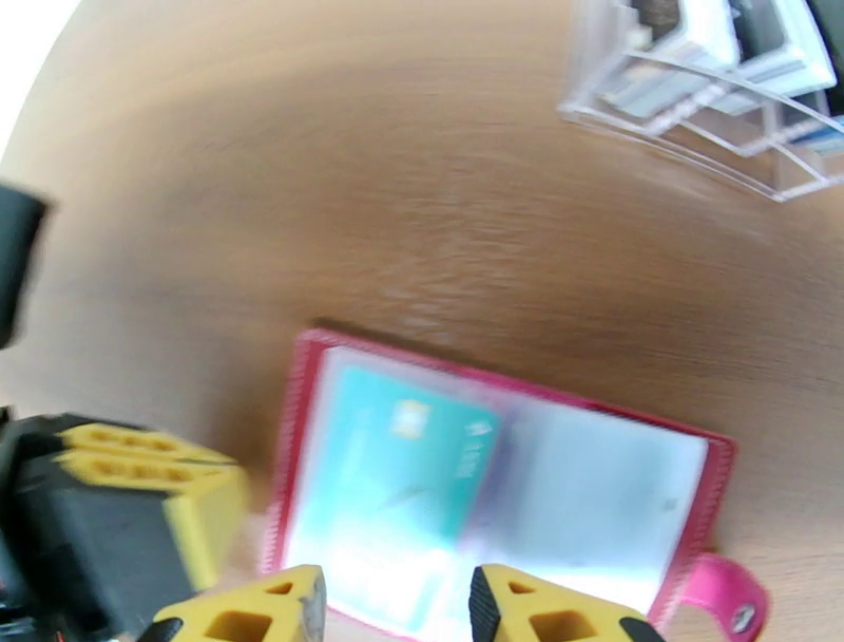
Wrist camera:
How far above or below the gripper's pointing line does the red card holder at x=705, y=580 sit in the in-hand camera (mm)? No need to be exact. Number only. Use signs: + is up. -42
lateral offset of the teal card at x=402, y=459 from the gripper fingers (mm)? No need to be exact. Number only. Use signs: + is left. 7
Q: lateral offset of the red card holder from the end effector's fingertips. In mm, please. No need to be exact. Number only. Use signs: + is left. -103
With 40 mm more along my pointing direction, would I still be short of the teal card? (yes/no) Yes
